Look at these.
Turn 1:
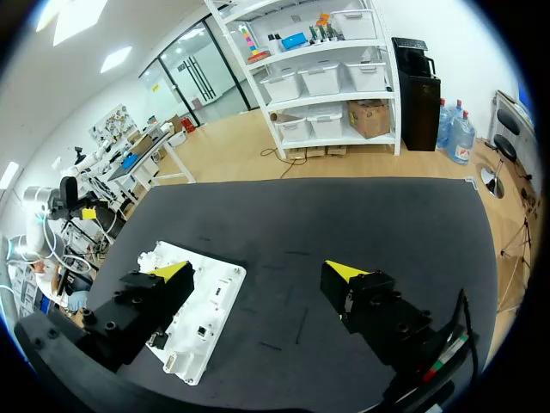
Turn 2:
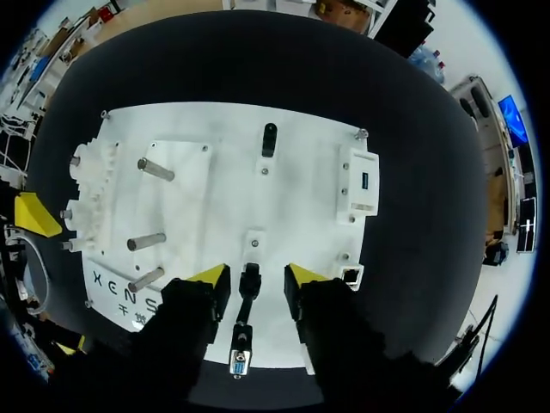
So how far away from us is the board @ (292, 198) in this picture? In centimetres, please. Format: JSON {"result_cm": 13.8}
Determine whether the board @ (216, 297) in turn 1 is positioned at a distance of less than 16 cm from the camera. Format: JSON {"result": false}
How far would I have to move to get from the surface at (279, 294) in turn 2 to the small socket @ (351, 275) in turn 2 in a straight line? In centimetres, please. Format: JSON {"result_cm": 5.9}
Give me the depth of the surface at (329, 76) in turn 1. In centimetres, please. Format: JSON {"result_cm": 100.8}
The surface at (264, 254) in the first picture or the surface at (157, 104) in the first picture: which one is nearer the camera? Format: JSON {"result": "surface at (264, 254) in the first picture"}
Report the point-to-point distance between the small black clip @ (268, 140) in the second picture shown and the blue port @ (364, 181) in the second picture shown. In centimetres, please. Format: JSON {"result_cm": 7.7}
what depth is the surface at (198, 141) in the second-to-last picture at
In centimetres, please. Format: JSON {"result_cm": 313.8}
